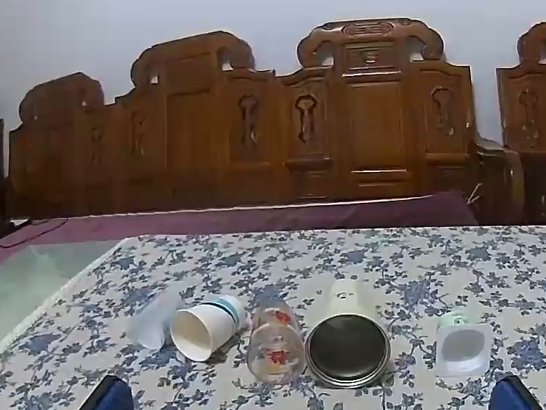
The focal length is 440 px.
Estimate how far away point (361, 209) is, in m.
1.401
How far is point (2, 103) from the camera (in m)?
1.802
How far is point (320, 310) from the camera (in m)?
0.486
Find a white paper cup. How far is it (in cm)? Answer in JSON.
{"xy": [200, 330], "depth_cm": 52.6}
